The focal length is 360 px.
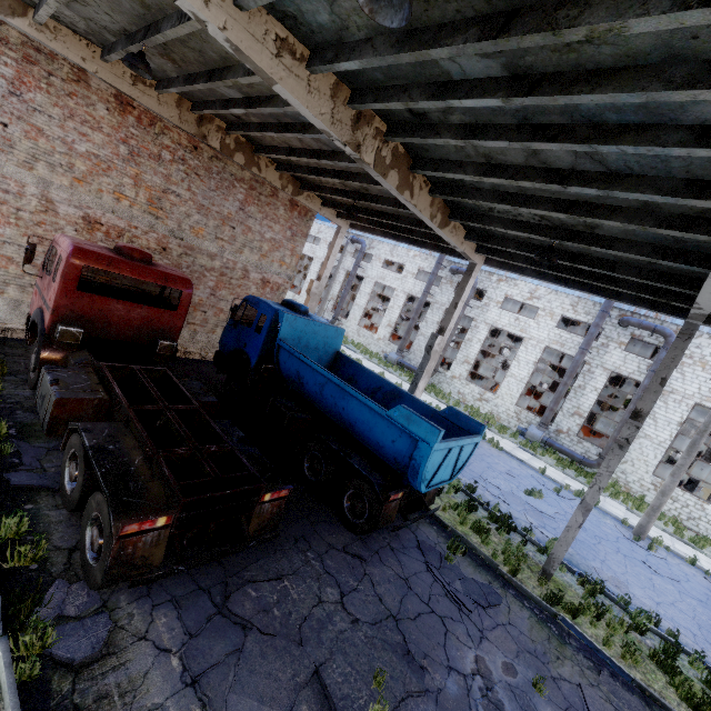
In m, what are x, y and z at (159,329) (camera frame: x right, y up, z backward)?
(-5.26, 0.70, -9.54)

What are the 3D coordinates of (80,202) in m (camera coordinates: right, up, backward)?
(-8.01, 4.45, -10.36)

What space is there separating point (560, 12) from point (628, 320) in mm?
25473

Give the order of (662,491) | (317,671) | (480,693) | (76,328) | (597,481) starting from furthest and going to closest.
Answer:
(662,491)
(597,481)
(76,328)
(480,693)
(317,671)

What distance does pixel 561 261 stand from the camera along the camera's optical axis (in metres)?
9.16

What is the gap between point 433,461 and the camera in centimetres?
763

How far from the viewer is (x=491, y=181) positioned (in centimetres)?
700

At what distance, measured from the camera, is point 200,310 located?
46.5 ft

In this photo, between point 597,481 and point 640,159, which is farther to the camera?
point 597,481

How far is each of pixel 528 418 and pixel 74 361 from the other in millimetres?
27787

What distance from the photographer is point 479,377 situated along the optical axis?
41062mm

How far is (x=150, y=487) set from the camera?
5.14 meters

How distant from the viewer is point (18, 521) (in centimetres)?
513

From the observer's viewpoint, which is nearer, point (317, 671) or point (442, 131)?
point (317, 671)

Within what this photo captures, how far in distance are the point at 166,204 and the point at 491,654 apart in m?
14.8

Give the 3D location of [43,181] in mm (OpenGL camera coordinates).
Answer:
(-8471, 4726, -9664)

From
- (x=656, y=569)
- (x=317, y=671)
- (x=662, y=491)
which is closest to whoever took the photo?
(x=317, y=671)

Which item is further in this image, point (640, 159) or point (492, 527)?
point (492, 527)

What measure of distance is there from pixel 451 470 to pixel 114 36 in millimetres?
12616

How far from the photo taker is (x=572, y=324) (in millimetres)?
39531

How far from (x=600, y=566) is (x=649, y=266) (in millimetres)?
9869

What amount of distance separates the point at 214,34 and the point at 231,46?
227 mm

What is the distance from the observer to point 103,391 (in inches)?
274
